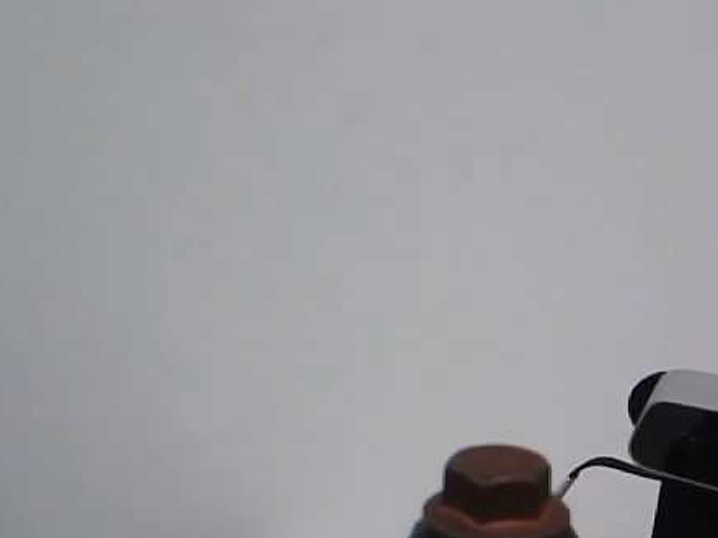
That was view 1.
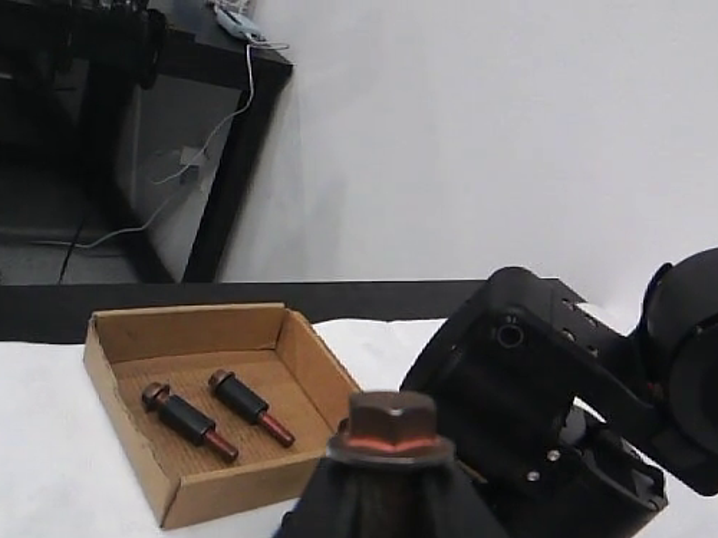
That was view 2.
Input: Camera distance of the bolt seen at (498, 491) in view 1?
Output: 0.099m.
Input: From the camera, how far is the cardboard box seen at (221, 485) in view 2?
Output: 0.398m.
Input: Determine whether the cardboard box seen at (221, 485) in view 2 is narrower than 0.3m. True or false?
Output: True.
